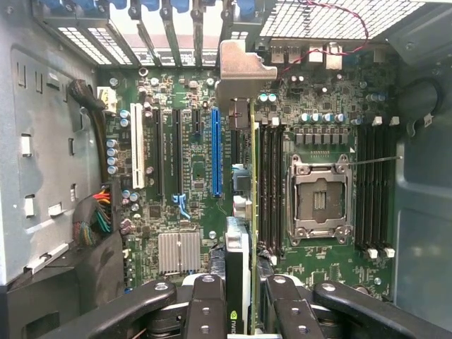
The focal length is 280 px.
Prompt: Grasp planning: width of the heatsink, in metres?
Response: 0.045

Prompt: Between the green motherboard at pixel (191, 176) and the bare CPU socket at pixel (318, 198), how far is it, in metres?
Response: 0.145

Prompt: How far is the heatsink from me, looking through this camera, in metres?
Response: 0.301

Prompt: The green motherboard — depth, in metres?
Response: 0.301

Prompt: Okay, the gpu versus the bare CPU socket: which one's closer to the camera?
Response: gpu

